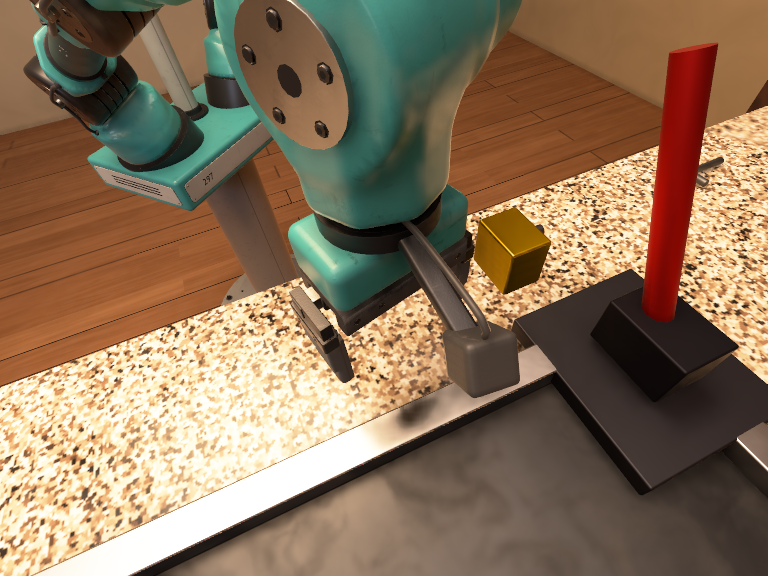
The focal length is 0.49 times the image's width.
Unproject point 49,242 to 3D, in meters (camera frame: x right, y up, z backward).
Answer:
(-1.728, 0.235, -2.013)

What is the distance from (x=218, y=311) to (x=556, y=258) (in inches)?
15.07

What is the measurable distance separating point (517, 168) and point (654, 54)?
3.746ft

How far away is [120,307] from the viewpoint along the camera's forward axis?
1.70 m

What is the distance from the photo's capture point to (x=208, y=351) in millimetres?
399

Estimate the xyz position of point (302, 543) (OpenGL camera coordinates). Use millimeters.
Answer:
(-59, -186, -283)

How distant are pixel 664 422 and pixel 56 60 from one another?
889 millimetres

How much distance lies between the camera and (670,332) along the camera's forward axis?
0.28 m

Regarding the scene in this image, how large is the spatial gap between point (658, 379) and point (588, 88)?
9.530 ft

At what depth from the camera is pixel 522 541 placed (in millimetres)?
273

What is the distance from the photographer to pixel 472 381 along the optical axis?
154 millimetres

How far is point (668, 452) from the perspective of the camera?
11.15 inches

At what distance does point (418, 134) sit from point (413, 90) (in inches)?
0.84

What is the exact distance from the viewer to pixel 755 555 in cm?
25.8

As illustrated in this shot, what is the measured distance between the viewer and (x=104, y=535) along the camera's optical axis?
30.1cm

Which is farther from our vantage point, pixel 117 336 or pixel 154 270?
pixel 154 270

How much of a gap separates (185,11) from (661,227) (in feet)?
11.57

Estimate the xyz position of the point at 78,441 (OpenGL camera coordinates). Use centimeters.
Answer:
(-27.5, -13.8, -35.0)

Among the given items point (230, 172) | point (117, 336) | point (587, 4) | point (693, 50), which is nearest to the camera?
point (693, 50)

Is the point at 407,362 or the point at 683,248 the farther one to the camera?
the point at 407,362

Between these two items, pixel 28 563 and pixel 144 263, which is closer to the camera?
pixel 28 563

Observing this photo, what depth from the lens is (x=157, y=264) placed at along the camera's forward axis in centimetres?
184.5

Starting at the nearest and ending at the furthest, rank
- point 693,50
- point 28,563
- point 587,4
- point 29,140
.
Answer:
1. point 693,50
2. point 28,563
3. point 587,4
4. point 29,140
